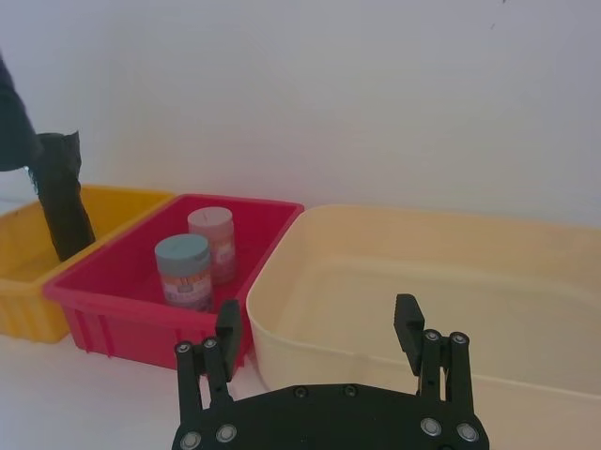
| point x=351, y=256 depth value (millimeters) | 464 |
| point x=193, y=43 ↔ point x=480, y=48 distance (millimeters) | 356 |
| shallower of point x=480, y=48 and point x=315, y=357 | point x=315, y=357 |
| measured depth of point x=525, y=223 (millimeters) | 404 |
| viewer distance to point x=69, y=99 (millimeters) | 587 |
